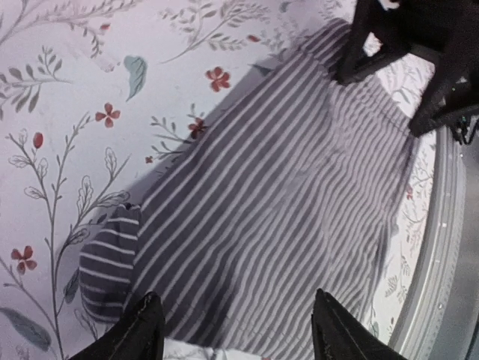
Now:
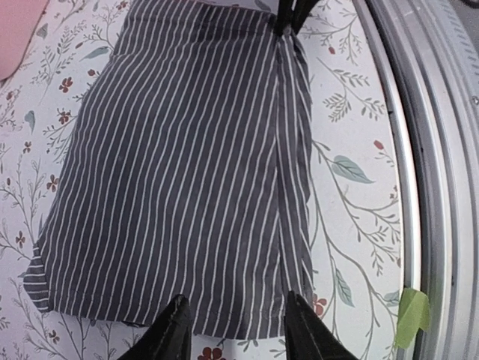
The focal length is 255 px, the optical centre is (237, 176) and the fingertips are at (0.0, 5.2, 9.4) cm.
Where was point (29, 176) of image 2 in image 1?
[91, 172]
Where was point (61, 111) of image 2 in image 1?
[198, 115]
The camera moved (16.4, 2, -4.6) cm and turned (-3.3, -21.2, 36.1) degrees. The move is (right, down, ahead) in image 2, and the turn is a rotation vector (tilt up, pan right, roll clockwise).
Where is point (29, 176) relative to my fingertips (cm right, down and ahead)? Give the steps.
In image 1: (91, 172)
Lens distortion: too large to triangulate
Depth ≈ 17.2 cm
Right of the camera ≈ -18.2 cm
Down from the camera ≈ 0.0 cm
Offset = (right, down, depth) − fingertips = (-18.2, 0.0, 17.2) − (0.0, 5.2, 9.4) = (-18.2, -5.2, 7.8) cm
Between the fingers? no
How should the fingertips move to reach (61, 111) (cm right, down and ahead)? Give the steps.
In image 1: (198, 115)
Lens distortion: too large to triangulate
Depth ≈ 18.4 cm
Right of the camera ≈ -15.5 cm
Down from the camera ≈ -5.7 cm
Offset = (right, down, depth) − fingertips = (-15.5, -5.7, 18.4) − (0.0, 5.2, 9.4) = (-15.5, -10.9, 9.0) cm
Between the fingers? no
